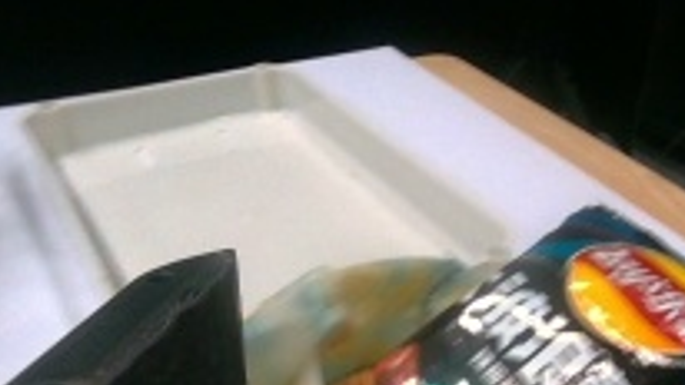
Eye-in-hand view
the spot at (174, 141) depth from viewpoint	591 millimetres.
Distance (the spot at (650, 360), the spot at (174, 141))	454 millimetres.
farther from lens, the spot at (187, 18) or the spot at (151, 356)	The spot at (187, 18).
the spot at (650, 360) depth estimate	204 millimetres.
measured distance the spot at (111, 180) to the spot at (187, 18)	912 millimetres.
